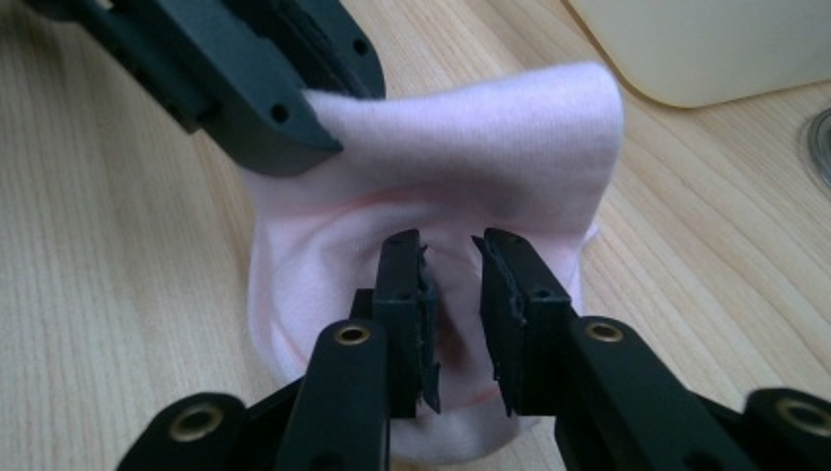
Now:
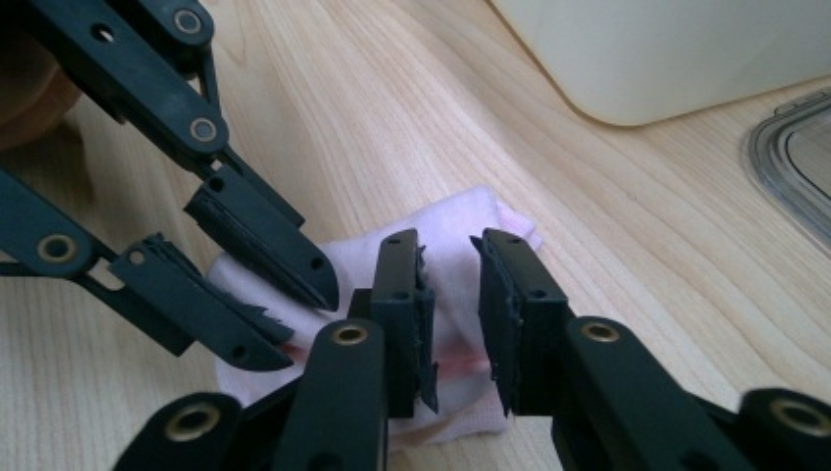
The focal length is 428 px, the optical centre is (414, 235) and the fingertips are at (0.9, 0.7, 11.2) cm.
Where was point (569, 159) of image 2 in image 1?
[621, 140]
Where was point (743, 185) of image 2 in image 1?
[801, 178]
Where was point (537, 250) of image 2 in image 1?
[587, 236]
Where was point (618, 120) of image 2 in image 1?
[672, 101]
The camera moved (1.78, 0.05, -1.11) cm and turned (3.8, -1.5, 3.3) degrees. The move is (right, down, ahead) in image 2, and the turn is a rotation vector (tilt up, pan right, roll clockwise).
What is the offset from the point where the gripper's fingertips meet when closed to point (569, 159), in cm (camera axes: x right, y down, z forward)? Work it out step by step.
Match in image 1: (621, 140)
Lens distortion: small
Corrected for the turn = (621, 140) rotated by (-3.8, 1.5, -3.3) degrees = (627, 156)
Shift in x = 627 − 569 = 58 px
Pixels from centre = 627 − 414 = 213 px
Depth = (focal length × move right − pixels from centre × move ahead) / shift = (428 × 1.78 − 213 × (-1.11)) / 58 = (761.84 − (-236.43)) / 58 = 998.27 / 58 = 17.2 cm
Right of the camera = (x − centre x) × depth / focal length = (569 − 414) × 17.2 / 428 = 6.2 cm
Down from the camera = (y − centre y) × depth / focal length = (159 − 235) × 17.2 / 428 = -3.1 cm
From the fingertips = (right, down, depth) − fingertips = (6.2, -3.1, 17.2) − (0.9, 0.7, 11.2) = (5.3, -3.8, 6.0) cm
Between the fingers? no
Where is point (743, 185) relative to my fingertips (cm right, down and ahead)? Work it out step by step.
Match in image 1: (801, 178)
Lens distortion: small
Corrected for the turn = (801, 178) rotated by (-3.8, 1.5, -3.3) degrees = (815, 183)
Shift in x = 815 − 743 = 72 px
Pixels from centre = 815 − 414 = 401 px
Depth = (focal length × move right − pixels from centre × move ahead) / shift = (428 × 1.78 − 401 × (-1.11)) / 72 = (761.84 − (-445.11)) / 72 = 1206.95 / 72 = 16.8 cm
Right of the camera ≈ 13.1 cm
Down from the camera ≈ -2.0 cm
From the fingertips = (right, down, depth) − fingertips = (13.1, -2.0, 16.8) − (0.9, 0.7, 11.2) = (12.2, -2.7, 5.6) cm
Between the fingers? no
